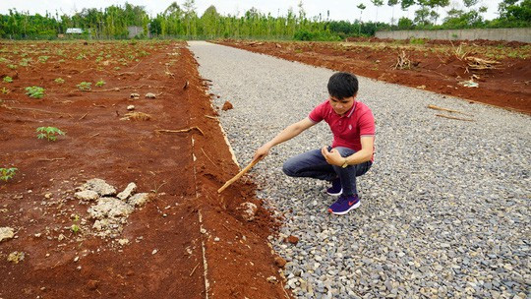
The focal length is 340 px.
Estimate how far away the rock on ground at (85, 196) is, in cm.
332.9
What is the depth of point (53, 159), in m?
4.14
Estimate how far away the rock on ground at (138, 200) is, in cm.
342.4
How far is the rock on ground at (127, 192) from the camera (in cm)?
349.0
